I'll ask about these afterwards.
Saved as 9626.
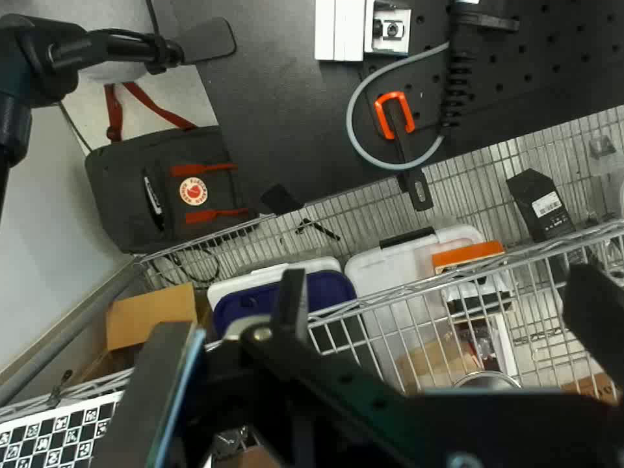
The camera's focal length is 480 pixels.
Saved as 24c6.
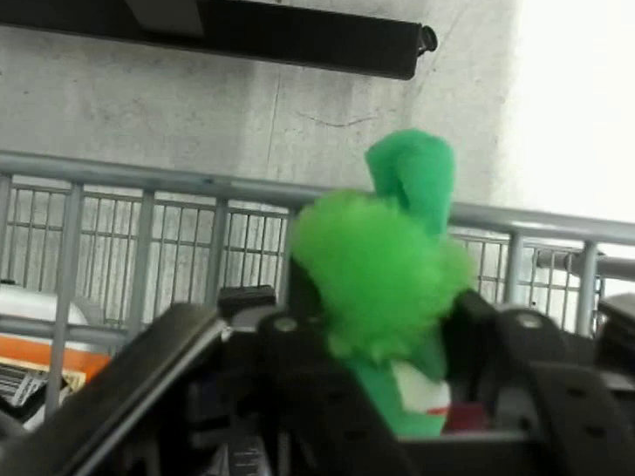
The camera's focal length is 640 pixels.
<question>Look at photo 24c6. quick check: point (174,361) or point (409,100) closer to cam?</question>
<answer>point (174,361)</answer>
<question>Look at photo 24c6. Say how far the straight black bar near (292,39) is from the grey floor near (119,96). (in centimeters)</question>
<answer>24.5 cm</answer>
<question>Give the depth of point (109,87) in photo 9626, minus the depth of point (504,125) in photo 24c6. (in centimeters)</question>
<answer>35.1 cm</answer>
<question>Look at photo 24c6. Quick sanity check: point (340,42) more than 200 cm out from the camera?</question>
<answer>no</answer>
